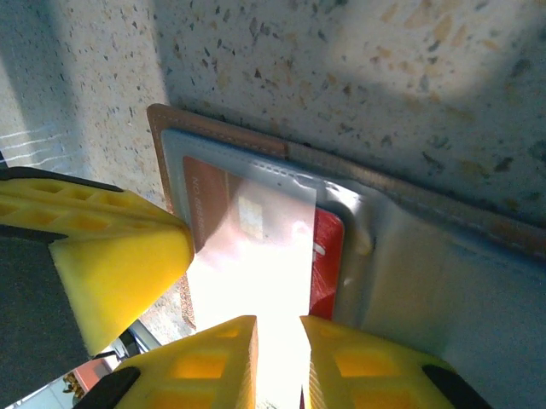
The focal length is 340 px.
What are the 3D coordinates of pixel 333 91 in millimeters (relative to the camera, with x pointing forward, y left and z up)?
(66, -12, 23)

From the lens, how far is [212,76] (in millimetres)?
89

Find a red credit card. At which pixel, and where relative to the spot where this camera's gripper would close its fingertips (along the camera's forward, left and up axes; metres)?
[329, 263], offset (-0.017, -0.011, 0.022)

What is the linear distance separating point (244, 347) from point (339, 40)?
6.4cm

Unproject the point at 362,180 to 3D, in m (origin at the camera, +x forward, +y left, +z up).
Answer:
(0.066, -0.017, 0.005)

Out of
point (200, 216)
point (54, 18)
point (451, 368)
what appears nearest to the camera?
point (451, 368)

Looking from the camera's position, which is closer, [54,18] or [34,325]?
[34,325]

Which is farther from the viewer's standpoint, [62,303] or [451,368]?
[62,303]

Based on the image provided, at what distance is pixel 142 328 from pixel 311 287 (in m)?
0.247

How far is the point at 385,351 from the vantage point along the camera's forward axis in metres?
0.069

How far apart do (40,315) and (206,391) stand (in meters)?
0.056

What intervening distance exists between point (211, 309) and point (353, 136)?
0.098 metres

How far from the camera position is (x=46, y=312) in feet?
0.279

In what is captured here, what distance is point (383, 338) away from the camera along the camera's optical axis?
7.4cm

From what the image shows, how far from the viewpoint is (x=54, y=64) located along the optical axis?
173mm

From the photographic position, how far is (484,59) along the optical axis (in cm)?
4.7

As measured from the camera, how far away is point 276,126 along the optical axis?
0.264 feet

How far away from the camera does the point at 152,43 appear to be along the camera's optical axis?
0.103 meters
